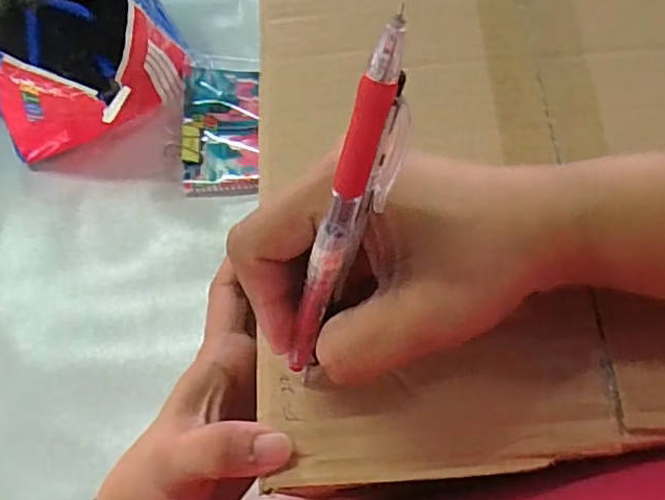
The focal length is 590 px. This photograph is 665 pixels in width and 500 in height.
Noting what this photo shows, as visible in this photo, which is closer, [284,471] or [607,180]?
[607,180]

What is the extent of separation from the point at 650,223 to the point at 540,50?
141 millimetres

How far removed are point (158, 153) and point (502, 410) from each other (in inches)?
20.05

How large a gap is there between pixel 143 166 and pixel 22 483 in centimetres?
32.4

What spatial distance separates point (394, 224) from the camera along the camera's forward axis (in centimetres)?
18.9

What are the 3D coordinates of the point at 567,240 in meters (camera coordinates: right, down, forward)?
(0.080, -0.003, 0.200)

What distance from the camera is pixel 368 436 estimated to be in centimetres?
23.4

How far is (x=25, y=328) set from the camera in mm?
569

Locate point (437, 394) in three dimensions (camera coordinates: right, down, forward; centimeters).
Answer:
(4.2, 5.8, 23.8)

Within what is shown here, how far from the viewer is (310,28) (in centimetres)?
31.7

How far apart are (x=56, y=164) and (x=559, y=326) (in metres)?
0.57

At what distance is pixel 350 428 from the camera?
0.24 m

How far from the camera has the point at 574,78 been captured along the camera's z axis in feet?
0.97

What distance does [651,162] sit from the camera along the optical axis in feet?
0.68

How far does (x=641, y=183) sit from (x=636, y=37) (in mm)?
144

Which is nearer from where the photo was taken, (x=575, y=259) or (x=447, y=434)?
(x=575, y=259)

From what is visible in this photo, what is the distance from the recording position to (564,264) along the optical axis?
20.2 centimetres

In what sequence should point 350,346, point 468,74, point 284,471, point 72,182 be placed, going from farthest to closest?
point 72,182 > point 468,74 > point 284,471 > point 350,346

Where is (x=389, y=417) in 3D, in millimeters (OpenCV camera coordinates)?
(23, 67, 237)

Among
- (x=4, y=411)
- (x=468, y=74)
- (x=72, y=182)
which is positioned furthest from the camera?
(x=72, y=182)

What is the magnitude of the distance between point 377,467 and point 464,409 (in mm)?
41

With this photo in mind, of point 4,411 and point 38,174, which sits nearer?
point 4,411

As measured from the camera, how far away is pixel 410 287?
0.613 feet
